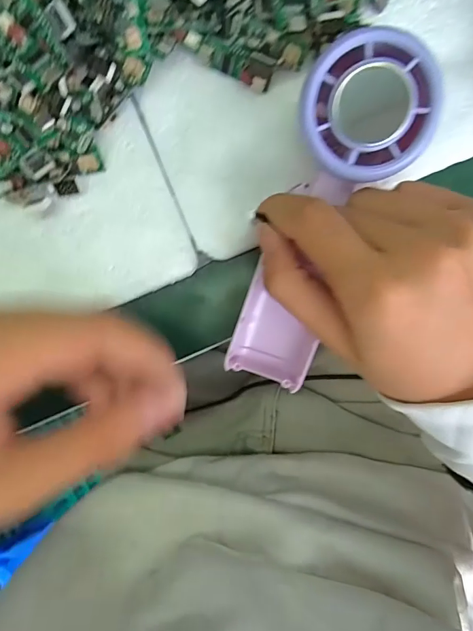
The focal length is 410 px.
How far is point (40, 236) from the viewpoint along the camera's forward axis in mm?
225

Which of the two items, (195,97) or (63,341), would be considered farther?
(195,97)

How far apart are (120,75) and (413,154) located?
0.494ft

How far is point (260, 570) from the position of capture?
0.249 meters

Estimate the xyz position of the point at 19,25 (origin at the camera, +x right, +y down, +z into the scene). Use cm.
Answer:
(-10.0, -13.3, 18.9)

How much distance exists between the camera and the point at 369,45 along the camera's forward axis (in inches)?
6.25

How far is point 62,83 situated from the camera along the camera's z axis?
0.198 meters

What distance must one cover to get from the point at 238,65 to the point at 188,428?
0.273 metres

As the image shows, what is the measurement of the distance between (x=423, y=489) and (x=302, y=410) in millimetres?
112

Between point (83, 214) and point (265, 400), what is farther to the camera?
point (265, 400)

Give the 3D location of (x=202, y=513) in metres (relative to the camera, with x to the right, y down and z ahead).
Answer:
(-0.023, 0.135, 0.282)

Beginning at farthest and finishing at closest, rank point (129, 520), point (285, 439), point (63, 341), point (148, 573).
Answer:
point (285, 439), point (129, 520), point (148, 573), point (63, 341)

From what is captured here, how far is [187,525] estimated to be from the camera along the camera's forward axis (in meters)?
0.280

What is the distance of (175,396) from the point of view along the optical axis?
16.2 cm

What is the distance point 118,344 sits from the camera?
148 millimetres

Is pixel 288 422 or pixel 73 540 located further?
pixel 288 422

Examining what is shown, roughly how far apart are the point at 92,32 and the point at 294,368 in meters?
0.204

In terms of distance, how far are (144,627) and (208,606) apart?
0.117ft

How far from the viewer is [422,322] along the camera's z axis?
15.0 centimetres

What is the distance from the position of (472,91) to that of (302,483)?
0.900 feet

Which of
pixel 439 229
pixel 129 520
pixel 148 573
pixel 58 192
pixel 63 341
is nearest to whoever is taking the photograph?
pixel 63 341

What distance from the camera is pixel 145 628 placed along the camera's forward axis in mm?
225

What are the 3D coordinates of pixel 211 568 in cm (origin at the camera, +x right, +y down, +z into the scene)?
(-1.6, 15.6, 25.6)
